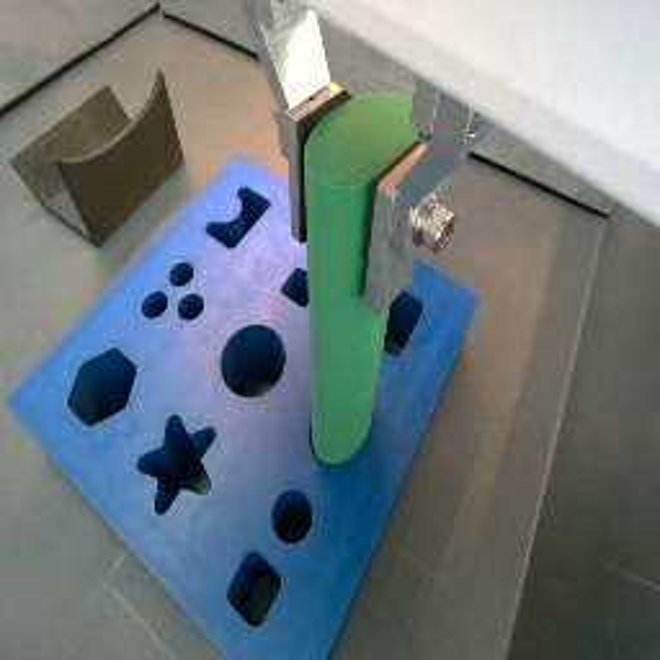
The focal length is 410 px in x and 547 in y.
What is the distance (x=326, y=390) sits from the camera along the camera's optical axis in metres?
0.19

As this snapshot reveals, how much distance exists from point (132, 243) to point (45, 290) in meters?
0.08

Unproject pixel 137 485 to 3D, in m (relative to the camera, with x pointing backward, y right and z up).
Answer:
(-0.233, -0.107, -0.067)

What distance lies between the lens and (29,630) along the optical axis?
0.803 feet

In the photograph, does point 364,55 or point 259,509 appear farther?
point 364,55

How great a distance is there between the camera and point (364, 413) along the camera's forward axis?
212 mm

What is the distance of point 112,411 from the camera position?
300 mm

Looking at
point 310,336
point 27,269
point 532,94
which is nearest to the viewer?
point 532,94

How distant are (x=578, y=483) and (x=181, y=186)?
1.320 feet

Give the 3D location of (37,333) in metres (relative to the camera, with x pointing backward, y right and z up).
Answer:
(-0.342, -0.244, -0.001)

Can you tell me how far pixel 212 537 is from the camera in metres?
0.22

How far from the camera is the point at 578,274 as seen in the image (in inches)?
14.56

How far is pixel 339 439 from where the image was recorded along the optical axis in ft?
0.71

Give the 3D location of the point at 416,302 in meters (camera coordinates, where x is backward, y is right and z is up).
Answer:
(-0.296, 0.069, 0.016)

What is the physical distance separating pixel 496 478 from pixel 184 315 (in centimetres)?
24.2

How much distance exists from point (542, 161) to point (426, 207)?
39.7 cm

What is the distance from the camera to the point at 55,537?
0.27 m

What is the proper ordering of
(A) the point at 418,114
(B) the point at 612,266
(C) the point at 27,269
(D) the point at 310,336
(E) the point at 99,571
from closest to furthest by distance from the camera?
(A) the point at 418,114 → (D) the point at 310,336 → (E) the point at 99,571 → (B) the point at 612,266 → (C) the point at 27,269

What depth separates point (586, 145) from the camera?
0.07 meters

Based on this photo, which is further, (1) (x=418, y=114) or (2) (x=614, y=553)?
(2) (x=614, y=553)

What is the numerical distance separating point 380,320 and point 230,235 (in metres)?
0.21

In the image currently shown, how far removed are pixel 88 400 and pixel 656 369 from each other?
0.36 meters

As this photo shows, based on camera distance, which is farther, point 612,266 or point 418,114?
point 612,266
